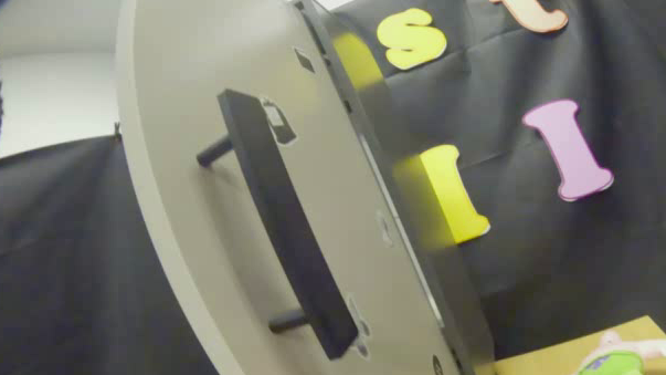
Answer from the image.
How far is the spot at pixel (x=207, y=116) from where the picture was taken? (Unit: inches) Roughly 7.2 inches.
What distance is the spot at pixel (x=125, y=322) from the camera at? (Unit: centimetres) It's roughly 87.4 centimetres from the lens.
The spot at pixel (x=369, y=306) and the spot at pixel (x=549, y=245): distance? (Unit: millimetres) Around 598 millimetres, point to point.
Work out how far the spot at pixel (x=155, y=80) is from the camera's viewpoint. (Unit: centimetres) Its depth is about 15.4 centimetres.
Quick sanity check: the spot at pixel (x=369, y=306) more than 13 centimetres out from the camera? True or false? true
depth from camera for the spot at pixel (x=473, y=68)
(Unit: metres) That's 0.798 metres.
